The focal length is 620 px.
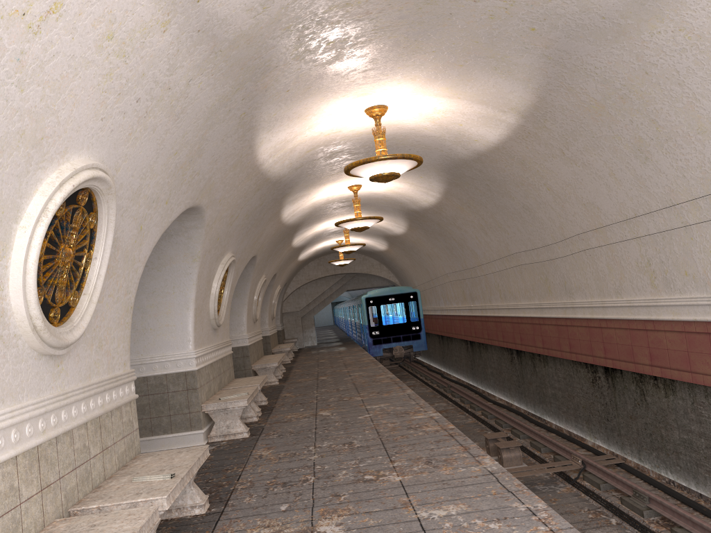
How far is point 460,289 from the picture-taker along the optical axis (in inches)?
652

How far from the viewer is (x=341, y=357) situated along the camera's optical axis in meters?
19.7

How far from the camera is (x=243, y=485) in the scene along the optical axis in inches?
228

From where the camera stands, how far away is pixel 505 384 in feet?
45.7

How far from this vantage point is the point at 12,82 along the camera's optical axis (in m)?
2.79

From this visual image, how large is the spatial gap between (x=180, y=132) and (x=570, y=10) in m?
3.33

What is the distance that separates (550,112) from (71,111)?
515cm

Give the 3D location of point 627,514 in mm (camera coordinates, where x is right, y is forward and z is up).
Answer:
(2966, 6719, -2709)

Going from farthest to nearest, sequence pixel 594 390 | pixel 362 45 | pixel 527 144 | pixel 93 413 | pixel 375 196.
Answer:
1. pixel 375 196
2. pixel 594 390
3. pixel 527 144
4. pixel 362 45
5. pixel 93 413

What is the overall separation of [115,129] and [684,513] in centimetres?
605

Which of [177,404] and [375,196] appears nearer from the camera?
[177,404]

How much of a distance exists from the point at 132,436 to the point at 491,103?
5.28m

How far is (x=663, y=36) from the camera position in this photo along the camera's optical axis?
479 centimetres

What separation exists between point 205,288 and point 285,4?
200 inches

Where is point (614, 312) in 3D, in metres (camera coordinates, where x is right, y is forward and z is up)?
(3.43, 8.16, -0.61)

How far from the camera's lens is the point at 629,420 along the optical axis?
27.4ft

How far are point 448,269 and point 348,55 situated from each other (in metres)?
11.5

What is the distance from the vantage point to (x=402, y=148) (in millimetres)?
9841

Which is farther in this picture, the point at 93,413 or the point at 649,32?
the point at 649,32

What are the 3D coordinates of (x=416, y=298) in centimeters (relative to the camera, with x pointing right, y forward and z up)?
(220, 2227, -114)

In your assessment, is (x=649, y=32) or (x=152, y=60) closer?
(x=152, y=60)

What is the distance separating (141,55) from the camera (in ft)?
12.2

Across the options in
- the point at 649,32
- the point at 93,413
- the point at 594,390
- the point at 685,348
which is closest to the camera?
the point at 93,413
